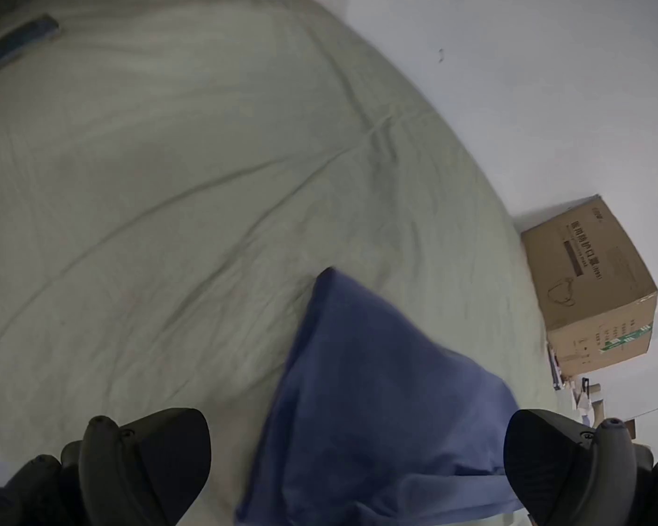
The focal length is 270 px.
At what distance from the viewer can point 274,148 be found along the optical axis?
7.91 inches

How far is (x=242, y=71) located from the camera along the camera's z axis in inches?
8.61

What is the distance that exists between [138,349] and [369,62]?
0.736m

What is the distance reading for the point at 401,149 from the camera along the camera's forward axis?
38.3cm

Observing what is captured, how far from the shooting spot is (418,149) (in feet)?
1.461

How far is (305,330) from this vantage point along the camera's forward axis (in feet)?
0.494

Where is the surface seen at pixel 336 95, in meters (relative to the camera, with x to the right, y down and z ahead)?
(0.005, -0.232, 0.323)

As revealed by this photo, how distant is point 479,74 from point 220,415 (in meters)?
1.171

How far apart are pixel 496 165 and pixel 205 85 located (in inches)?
45.77

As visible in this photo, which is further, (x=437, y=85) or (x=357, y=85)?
(x=437, y=85)

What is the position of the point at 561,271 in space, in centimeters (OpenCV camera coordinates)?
(95.1, 1.6, 81.2)

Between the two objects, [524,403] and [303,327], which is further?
[524,403]

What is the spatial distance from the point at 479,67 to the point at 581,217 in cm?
81.8

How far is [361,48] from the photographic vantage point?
59.6cm

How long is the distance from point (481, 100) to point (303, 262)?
3.517ft

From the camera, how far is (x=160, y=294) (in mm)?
110

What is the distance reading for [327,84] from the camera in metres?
0.321

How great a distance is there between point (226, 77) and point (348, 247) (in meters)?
0.199

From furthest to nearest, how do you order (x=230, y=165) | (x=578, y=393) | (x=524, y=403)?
(x=578, y=393)
(x=524, y=403)
(x=230, y=165)

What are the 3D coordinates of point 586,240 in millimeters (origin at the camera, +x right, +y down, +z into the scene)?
(1086, -126, 771)

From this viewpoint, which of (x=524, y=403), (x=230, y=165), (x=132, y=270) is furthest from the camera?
(x=524, y=403)

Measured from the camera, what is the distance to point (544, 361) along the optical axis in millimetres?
575
